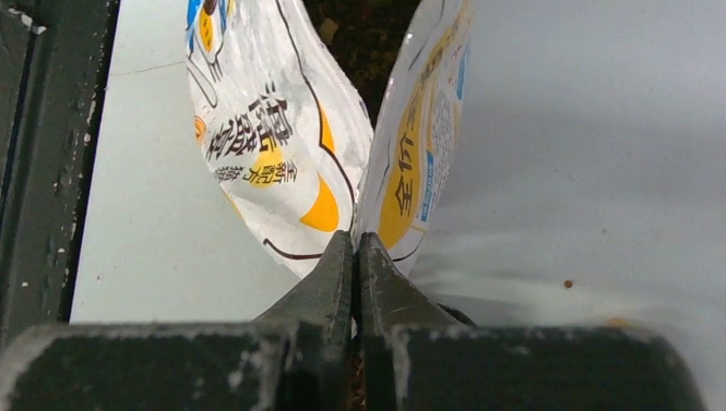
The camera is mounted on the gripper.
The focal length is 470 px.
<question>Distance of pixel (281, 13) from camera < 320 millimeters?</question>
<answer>Yes.</answer>
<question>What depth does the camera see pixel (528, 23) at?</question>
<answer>~433 millimeters.</answer>
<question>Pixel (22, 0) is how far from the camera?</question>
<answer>~384 millimeters.</answer>
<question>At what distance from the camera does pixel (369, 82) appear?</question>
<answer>~403 millimeters.</answer>
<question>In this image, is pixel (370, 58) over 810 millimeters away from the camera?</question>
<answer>No.</answer>
